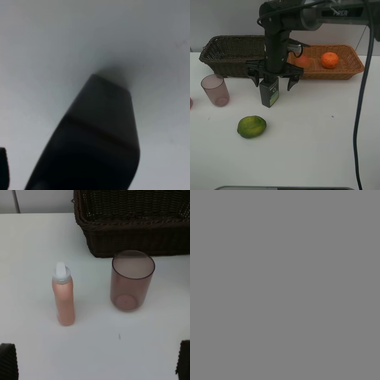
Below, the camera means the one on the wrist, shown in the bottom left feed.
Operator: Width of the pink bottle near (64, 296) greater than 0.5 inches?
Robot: Yes
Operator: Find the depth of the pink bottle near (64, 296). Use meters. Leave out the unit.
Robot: 0.382
